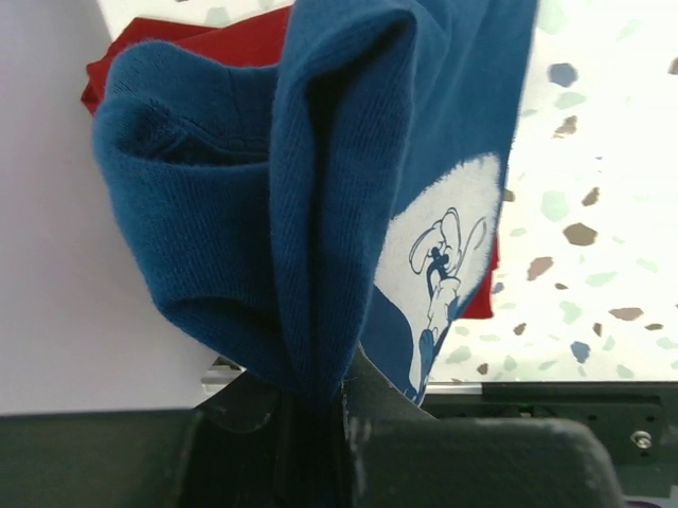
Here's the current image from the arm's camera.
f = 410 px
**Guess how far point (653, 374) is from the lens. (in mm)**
~310mm

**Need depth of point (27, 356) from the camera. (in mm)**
~241mm

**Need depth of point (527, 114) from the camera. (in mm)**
~245mm

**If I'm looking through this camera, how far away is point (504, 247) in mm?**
~287mm

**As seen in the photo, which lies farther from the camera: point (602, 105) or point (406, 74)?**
Point (602, 105)

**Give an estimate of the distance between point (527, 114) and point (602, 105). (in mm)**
~41mm

